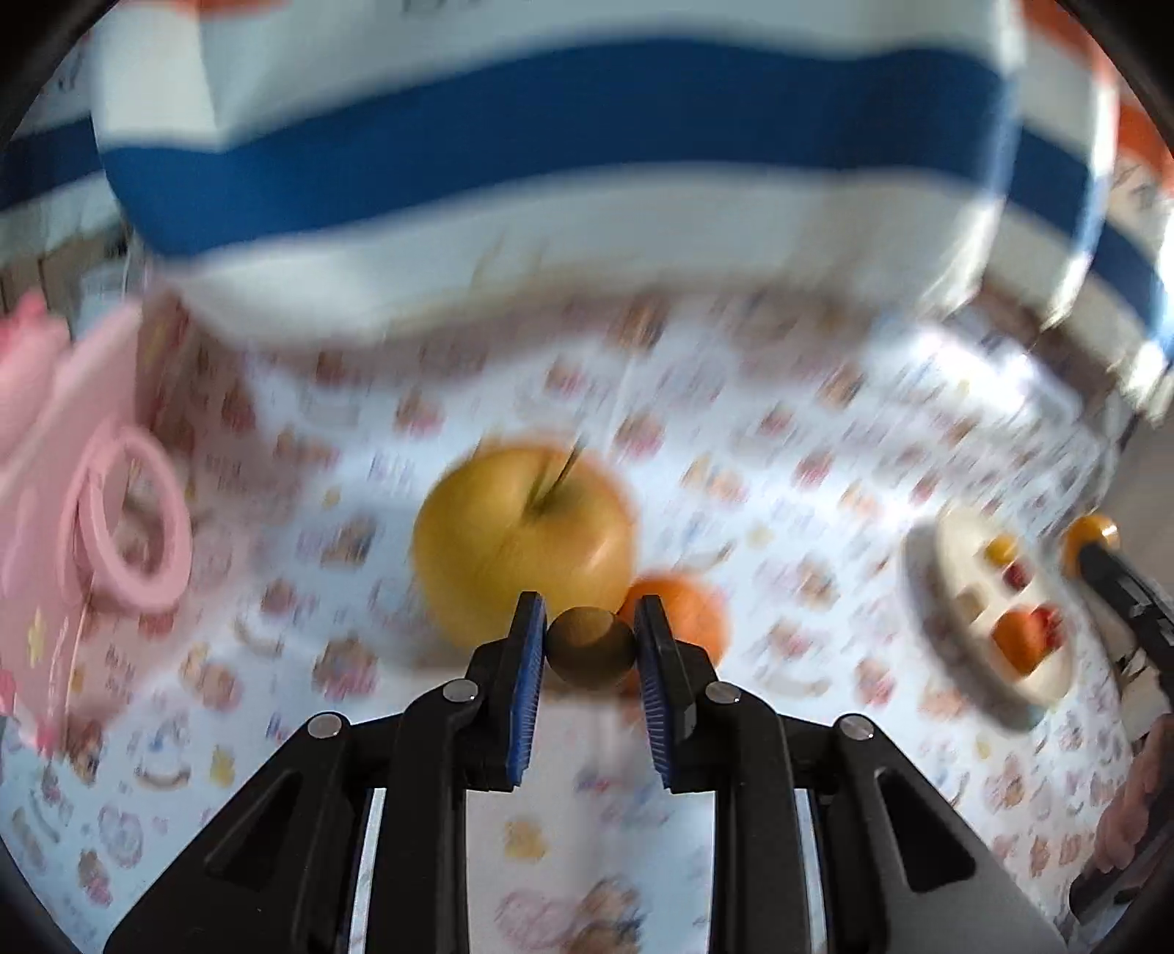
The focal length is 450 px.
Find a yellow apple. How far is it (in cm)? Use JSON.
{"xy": [511, 521], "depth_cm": 15.0}
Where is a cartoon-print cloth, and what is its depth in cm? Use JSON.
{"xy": [784, 442], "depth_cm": 27.1}
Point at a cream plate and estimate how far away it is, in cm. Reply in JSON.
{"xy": [963, 534], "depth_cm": 28.4}
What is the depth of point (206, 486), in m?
0.231
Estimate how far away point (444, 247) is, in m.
0.143
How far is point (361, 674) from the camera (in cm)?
16.4
